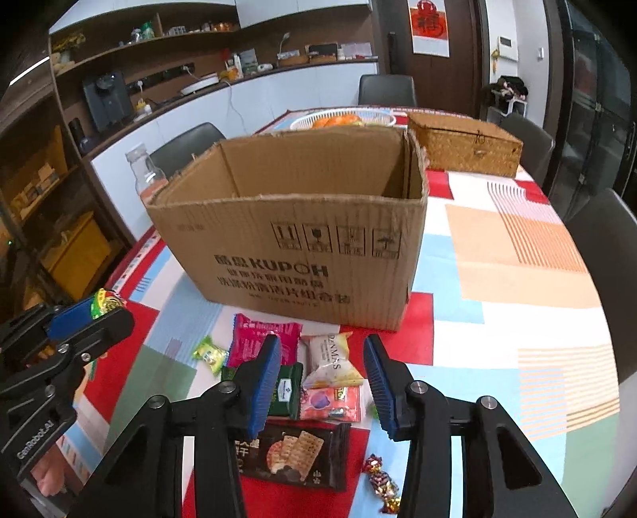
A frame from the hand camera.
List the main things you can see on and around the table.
Cardboard box, wrapped snacks, woven basket, patterned tablecloth, chairs, robot grippers
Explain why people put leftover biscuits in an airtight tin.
An airtight tin keeps out moisture in the air, so the biscuits stay crisp for longer.
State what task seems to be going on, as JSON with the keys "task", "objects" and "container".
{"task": "packing snacks into a box", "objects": "wrapped snacks", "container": "open cardboard box"}
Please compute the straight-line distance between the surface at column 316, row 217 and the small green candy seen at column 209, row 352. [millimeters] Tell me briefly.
Roughly 185 millimetres.
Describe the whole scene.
A dining table with a colourful patchwork cloth holds an open cardboard box, with a small pile of wrapped snacks in front of it. Black gripper arms with blue tips reach in from the bottom and left of the view. Grey chairs surround the table, and curved shelves and a dark door are in the background.
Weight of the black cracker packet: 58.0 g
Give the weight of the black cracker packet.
58.0 g
